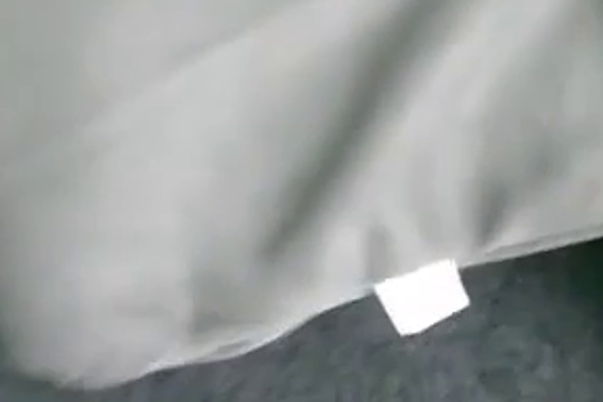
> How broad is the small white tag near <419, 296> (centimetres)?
Somewhere near 1.9 cm.
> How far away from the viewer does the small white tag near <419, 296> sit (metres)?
I'd estimate 0.222 m.
